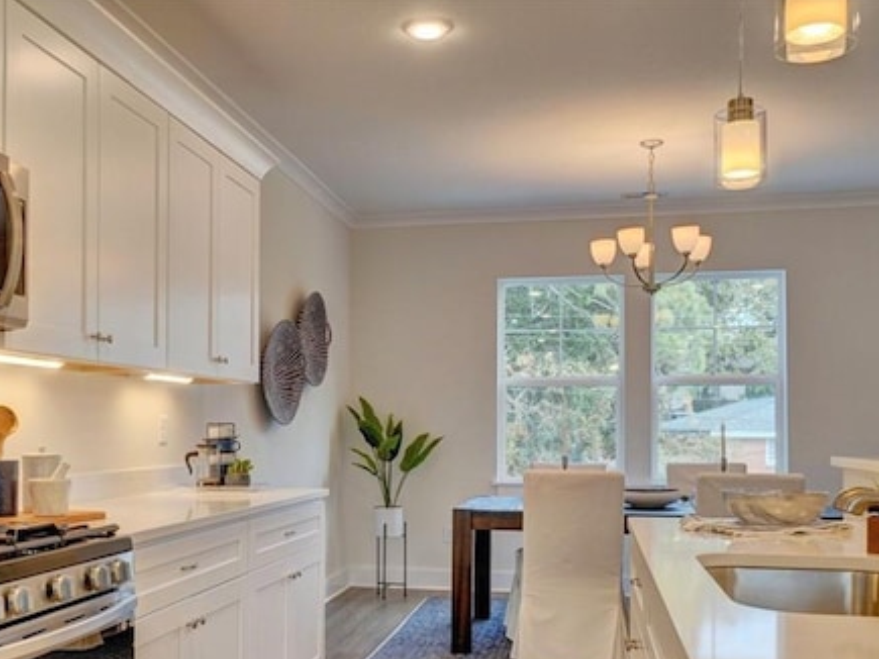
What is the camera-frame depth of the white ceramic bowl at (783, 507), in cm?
243.2
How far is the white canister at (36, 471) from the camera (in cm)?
247.5
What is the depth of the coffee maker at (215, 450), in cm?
390.8
